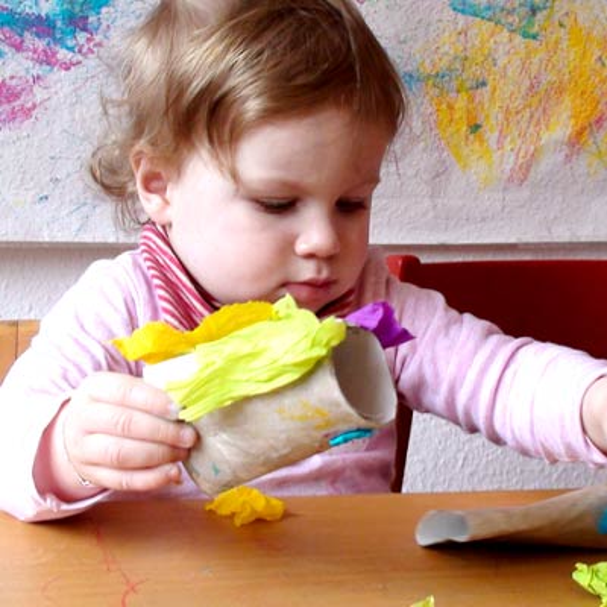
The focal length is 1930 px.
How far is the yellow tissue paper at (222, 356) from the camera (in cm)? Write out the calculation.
Endpoints: (114, 346), (346, 324)
Actual size ≈ 9.7 cm
Size in pixels = sqrt((346 - 114)^2 + (346 - 324)^2) = 233 px
Depth = focal length * actual size / size in pixels = 1930 * 9.7 / 233 = 80.3 cm
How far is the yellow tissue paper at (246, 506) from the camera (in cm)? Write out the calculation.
Endpoints: (208, 510), (281, 500)
Actual size ≈ 3.5 cm
Size in pixels = sqrt((281 - 208)^2 + (510 - 500)^2) = 74 px
Depth = focal length * actual size / size in pixels = 1930 * 3.5 / 74 = 91.3 cm
